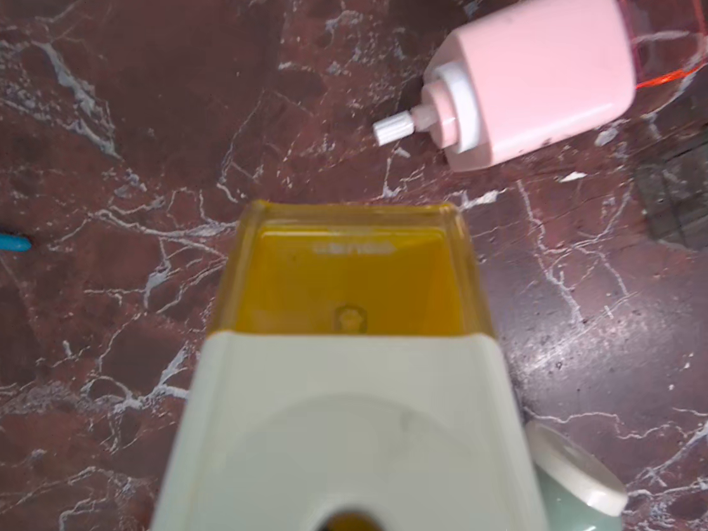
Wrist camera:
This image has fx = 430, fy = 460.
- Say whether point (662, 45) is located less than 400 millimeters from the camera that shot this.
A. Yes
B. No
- A.
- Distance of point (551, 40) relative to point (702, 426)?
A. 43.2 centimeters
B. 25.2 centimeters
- B.
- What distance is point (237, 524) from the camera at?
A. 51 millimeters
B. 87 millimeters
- A.
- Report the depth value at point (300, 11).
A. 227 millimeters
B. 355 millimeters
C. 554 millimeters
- A.
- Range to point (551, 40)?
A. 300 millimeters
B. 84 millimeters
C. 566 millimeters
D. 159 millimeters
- D.
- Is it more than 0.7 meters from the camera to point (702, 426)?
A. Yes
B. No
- B.
